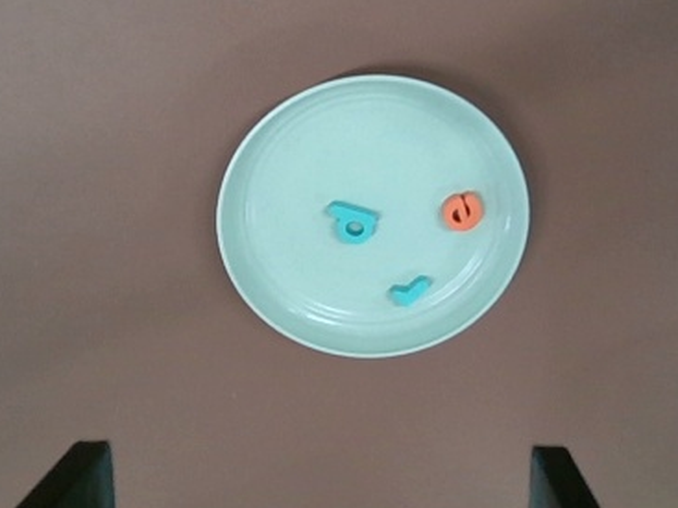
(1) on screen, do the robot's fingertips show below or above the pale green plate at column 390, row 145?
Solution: below
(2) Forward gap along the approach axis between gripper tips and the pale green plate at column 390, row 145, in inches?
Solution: 11.8
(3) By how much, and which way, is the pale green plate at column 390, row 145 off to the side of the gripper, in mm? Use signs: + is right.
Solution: 23
